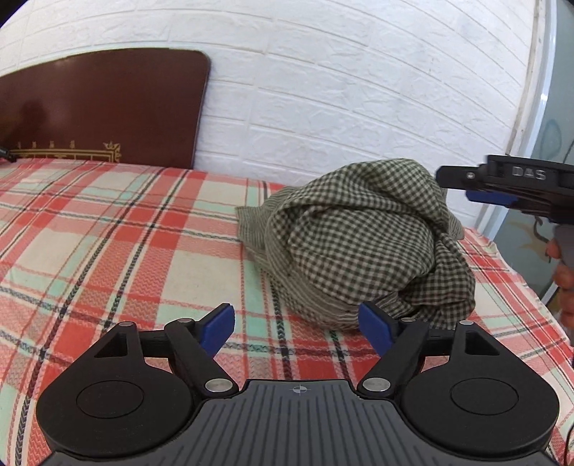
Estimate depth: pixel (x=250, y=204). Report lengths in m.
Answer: Roughly 0.422m from the viewpoint.
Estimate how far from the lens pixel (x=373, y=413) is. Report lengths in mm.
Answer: Estimated at 49mm.
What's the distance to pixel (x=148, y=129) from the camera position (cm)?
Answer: 44.7cm from the camera.
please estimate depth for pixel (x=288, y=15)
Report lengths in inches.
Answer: Roughly 15.0in from the viewpoint.
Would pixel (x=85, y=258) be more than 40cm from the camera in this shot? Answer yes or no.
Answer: no
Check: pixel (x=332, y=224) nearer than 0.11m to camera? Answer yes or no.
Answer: no
